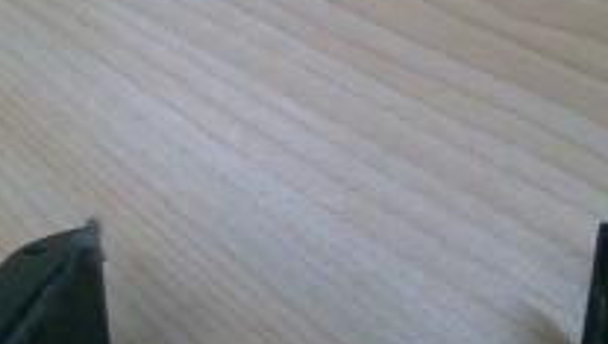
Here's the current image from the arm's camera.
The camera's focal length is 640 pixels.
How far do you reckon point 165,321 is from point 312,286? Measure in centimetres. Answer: Roughly 3 cm.
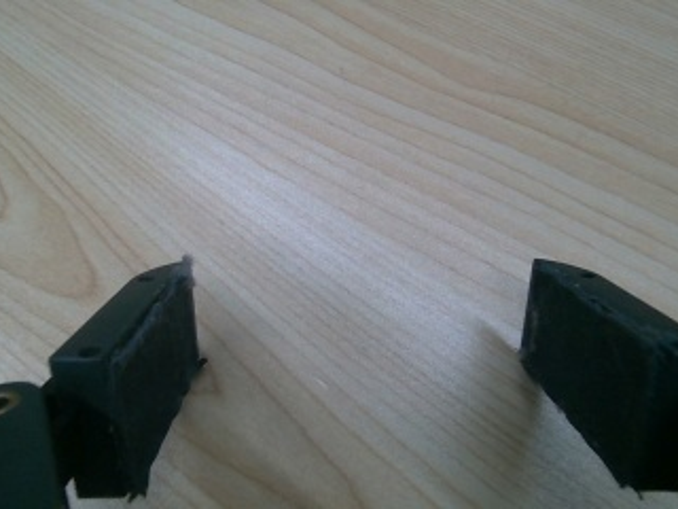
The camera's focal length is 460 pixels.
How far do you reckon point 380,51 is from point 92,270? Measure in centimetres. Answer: Roughly 12 cm.
